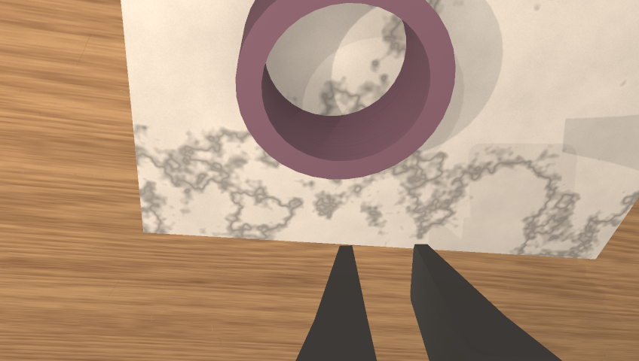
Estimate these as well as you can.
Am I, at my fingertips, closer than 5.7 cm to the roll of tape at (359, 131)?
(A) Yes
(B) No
B

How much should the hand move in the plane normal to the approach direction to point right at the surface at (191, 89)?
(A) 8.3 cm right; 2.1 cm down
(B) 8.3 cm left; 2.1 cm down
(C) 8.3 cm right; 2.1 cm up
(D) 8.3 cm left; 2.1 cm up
D

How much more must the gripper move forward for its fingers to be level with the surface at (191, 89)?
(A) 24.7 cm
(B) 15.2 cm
B

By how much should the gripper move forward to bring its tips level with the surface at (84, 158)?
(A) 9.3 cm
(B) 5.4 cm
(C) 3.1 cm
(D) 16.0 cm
D

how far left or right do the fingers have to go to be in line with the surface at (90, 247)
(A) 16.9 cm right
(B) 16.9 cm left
B

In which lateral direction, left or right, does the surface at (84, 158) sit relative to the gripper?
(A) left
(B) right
A

